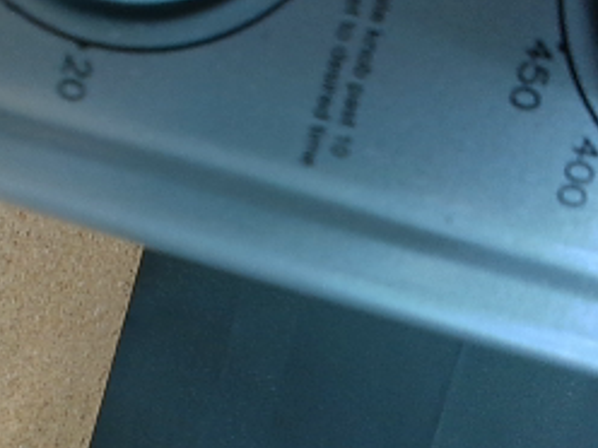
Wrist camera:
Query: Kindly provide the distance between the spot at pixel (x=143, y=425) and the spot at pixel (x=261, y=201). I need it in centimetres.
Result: 41.7
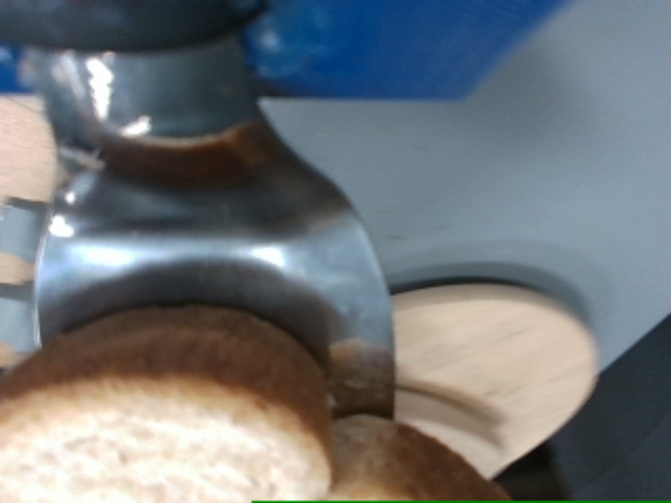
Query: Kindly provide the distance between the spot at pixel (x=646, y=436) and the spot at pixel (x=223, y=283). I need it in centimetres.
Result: 40.1
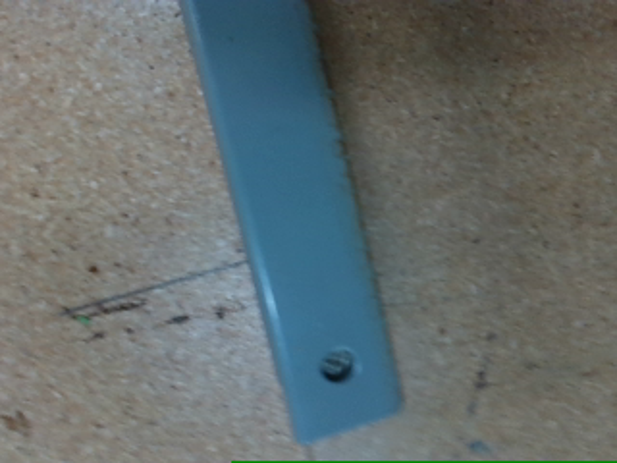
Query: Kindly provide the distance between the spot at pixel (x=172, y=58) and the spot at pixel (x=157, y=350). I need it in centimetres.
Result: 8.8
